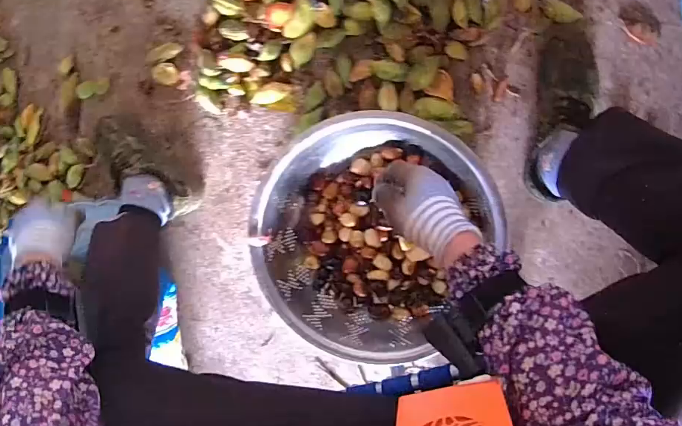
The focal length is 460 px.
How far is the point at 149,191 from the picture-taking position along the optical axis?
2.158 ft

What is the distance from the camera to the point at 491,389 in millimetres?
326

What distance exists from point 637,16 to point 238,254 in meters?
0.764

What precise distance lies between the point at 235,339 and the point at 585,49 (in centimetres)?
76.0

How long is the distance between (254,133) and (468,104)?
0.334m

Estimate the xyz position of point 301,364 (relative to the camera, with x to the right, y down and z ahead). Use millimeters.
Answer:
(-69, 275, 795)

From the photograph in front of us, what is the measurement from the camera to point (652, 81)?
1.831 feet

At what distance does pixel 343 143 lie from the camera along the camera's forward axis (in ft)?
2.202

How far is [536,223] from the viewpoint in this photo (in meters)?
0.650

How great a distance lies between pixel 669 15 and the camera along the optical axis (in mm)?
521

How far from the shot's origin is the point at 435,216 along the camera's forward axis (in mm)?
414

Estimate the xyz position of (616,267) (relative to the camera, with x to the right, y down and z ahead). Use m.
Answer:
(0.451, 0.094, 0.641)

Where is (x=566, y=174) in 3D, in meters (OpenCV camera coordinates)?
(0.279, -0.043, 0.511)

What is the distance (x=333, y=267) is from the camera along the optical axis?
2.318 ft

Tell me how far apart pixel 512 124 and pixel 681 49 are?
323mm

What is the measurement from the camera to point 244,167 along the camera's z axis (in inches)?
28.55

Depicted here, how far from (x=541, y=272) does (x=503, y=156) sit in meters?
0.194
